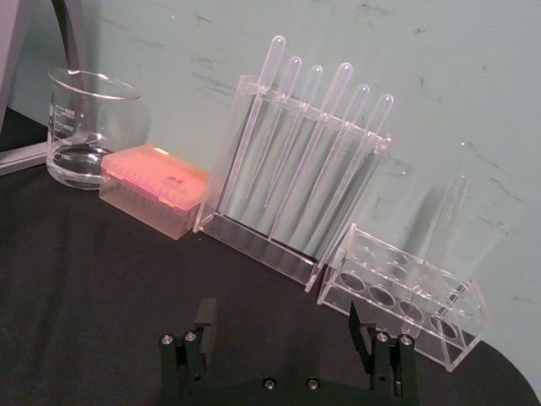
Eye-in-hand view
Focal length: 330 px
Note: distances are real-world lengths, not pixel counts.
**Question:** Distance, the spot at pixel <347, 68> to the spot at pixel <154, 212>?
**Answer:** 25.8 centimetres or so.

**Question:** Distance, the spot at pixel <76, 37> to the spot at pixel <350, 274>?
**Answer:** 41.5 centimetres or so.

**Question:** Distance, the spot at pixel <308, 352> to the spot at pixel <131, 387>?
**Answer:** 15.3 centimetres or so.

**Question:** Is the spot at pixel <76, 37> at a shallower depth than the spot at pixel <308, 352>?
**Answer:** No

